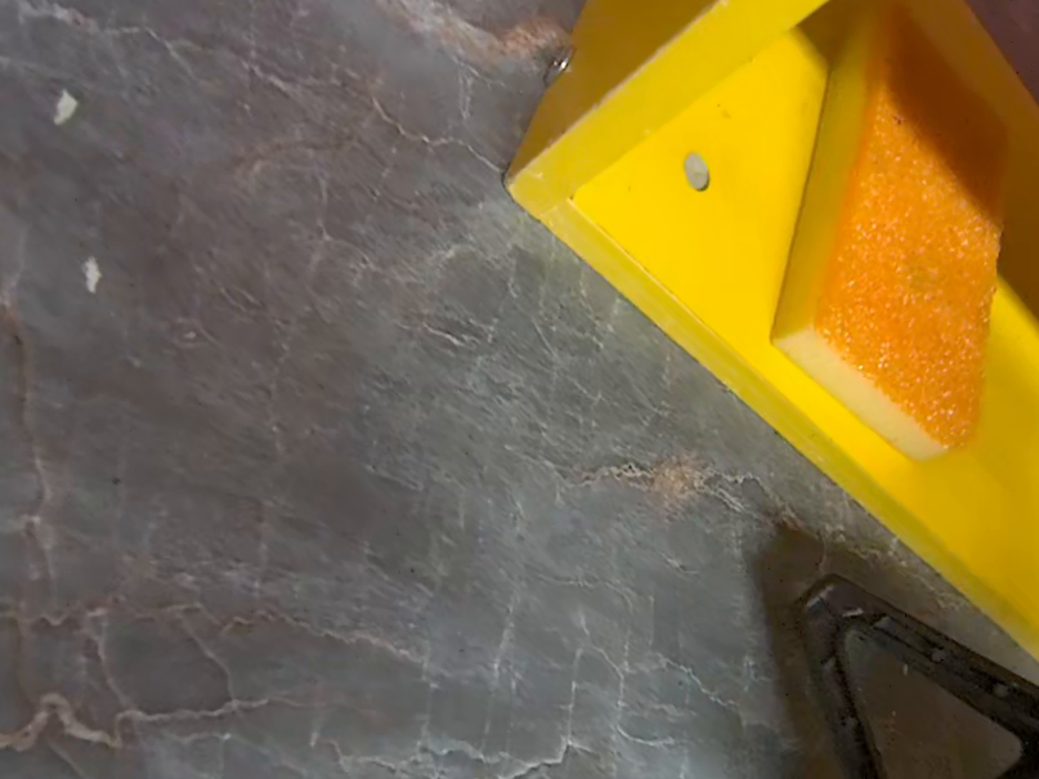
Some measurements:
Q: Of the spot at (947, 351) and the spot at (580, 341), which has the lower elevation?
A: the spot at (580, 341)
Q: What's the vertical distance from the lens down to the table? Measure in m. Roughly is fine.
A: approximately 0.17m
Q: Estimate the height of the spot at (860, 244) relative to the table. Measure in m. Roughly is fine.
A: approximately 0.03m
